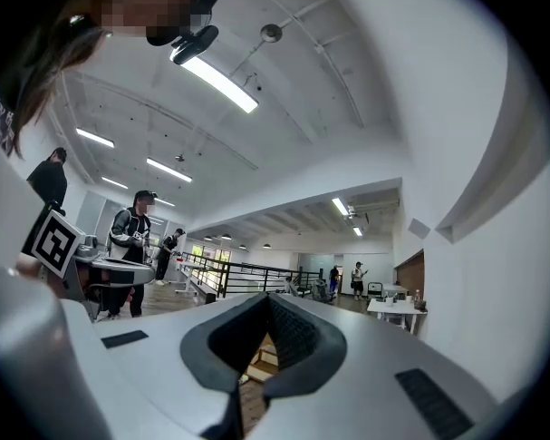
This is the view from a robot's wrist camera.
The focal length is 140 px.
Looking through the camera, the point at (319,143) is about 7.1 feet away.
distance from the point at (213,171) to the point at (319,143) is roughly 10.5 feet
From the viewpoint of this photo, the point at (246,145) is 8.9 feet away.
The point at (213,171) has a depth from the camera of 12.7 feet.
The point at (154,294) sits 6.8 feet from the camera.
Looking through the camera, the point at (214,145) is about 9.5 feet away.
